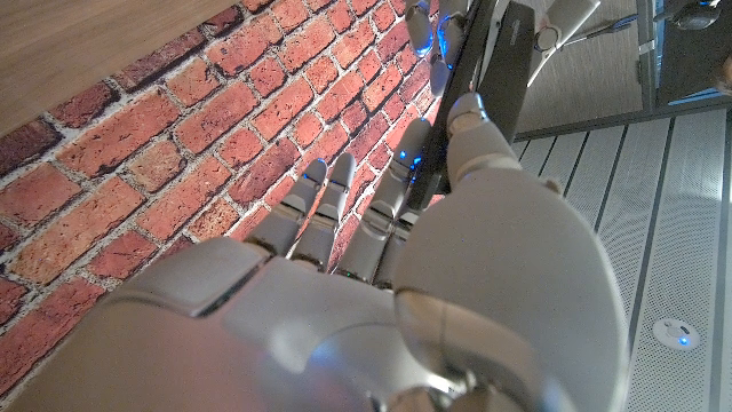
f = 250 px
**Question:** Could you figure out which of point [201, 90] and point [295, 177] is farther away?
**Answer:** Checking point [201, 90] against point [295, 177], the farther from the camera turns out to be point [295, 177].

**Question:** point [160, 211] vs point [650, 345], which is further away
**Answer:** Checking point [160, 211] against point [650, 345], the farther from the camera turns out to be point [650, 345].

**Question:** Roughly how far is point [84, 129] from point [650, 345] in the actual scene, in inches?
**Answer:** The segment joining point [84, 129] and point [650, 345] has a length of 67.2 inches.

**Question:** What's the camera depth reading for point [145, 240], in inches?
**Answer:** Point [145, 240] sits 18.9 inches from the camera.

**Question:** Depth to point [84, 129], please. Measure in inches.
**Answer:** Along the camera's viewing axis, point [84, 129] is 16.9 inches out.

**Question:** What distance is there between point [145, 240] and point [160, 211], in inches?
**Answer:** Point [160, 211] lies at a distance from point [145, 240] of about 2.2 inches.

